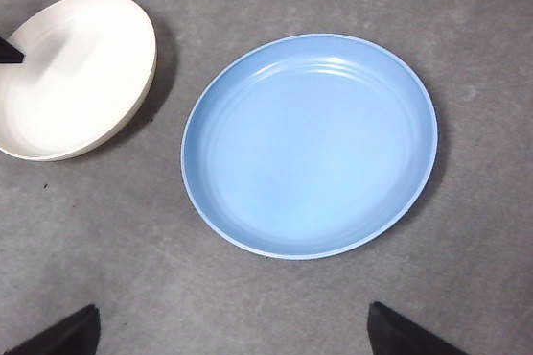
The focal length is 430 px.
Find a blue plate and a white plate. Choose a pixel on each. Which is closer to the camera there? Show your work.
Blue plate: pixel (312, 143), depth: about 36.1 cm
White plate: pixel (74, 76), depth: about 45.9 cm
Compare the depths: 36.1 < 45.9
Answer: blue plate
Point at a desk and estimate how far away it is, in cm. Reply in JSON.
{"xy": [208, 312], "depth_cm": 33.9}
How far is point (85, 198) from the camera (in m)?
0.41
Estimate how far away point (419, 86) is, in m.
0.33
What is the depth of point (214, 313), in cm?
33.7
